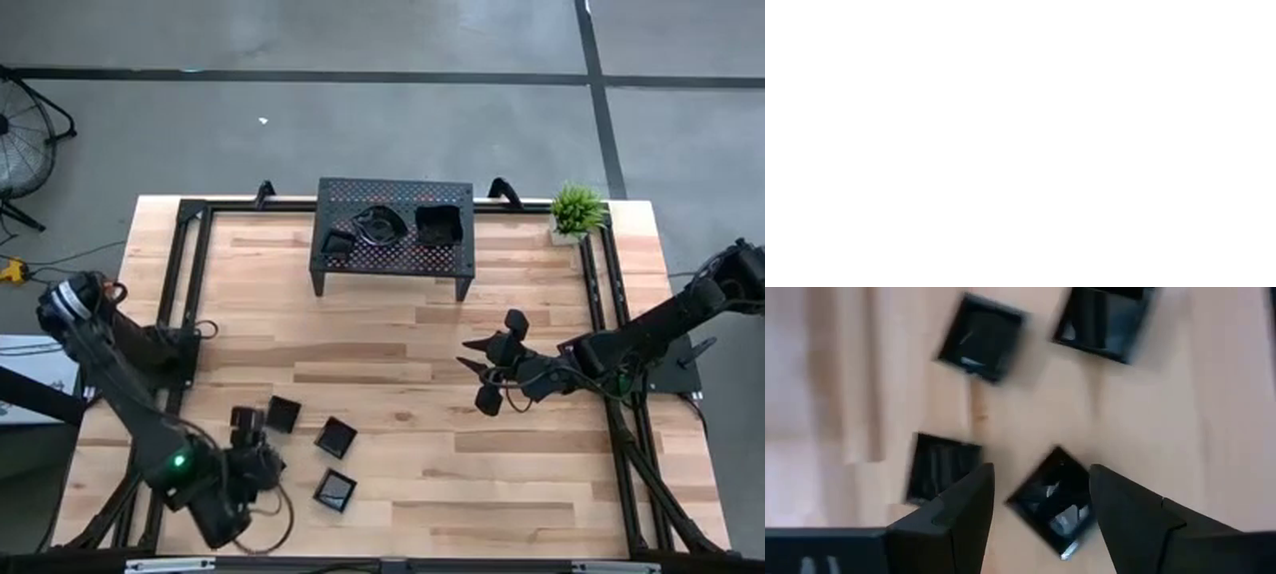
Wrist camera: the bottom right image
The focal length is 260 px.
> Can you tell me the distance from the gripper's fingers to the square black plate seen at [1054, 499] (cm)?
9.5 cm
